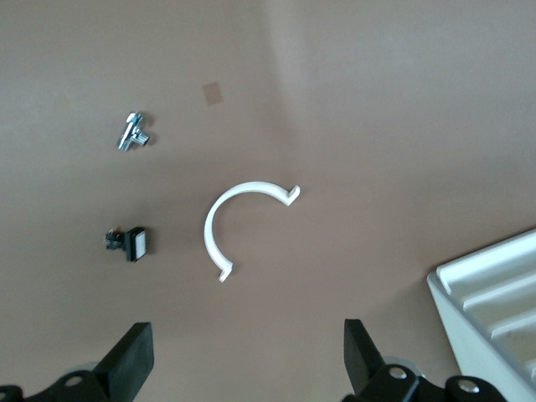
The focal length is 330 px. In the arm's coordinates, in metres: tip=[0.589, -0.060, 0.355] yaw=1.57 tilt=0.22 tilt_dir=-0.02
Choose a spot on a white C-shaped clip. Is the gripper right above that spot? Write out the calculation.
White C-shaped clip: at (269, 188)
Going straight down, the gripper lands at: (264, 174)
Error right in the picture ~ 0.006 m
Error up in the picture ~ -0.021 m
Picture right, in the arm's axes = (cos(yaw), sin(yaw)) = (cos(1.57), sin(1.57)) = (0.001, 1.000)
Picture up, in the arm's axes = (-sin(yaw), cos(yaw)) = (-1.000, 0.001)
Move = error right * picture right + error up * picture up = 0.006 * (0.001, 1.000) + (-0.021) * (-1.000, 0.001) = (0.021, 0.006) m
New position = tip + move = (0.589, -0.060) + (0.021, 0.006) = (0.610, -0.054) m
Length of the move = sqrt(0.021**2 + 0.006**2) = 0.022 m
Lined up (within 0.02 m)? 0.022 >= 0.02, so no
